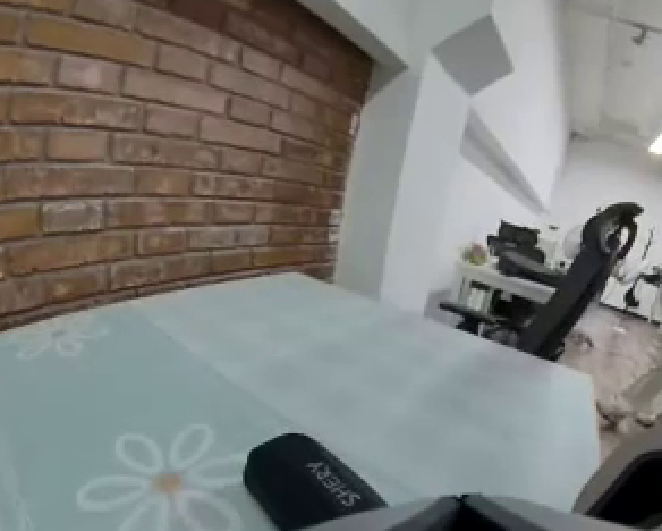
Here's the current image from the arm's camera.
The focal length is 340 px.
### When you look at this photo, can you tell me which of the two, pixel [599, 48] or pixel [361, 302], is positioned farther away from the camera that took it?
pixel [599, 48]

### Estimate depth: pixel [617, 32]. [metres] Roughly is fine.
2.2

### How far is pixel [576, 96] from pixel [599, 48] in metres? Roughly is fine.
1.3

